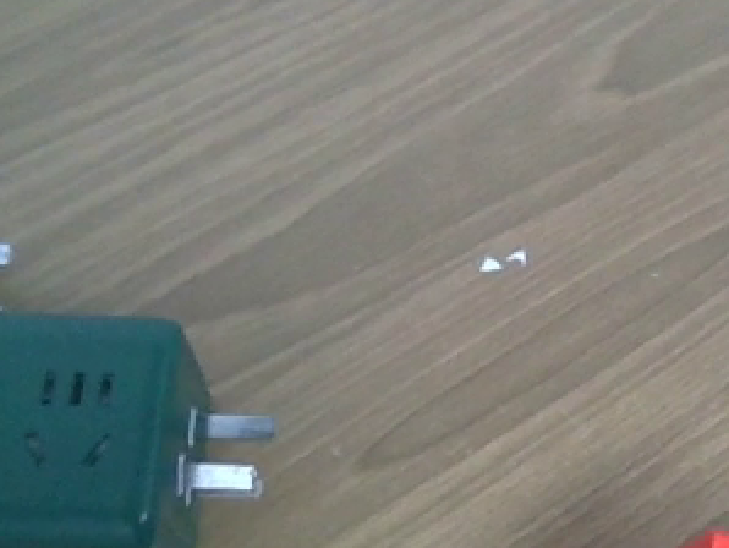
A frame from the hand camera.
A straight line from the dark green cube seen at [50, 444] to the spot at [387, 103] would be 165 millimetres long.
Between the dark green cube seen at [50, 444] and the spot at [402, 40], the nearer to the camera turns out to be the dark green cube seen at [50, 444].
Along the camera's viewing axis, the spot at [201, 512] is 267 millimetres out.
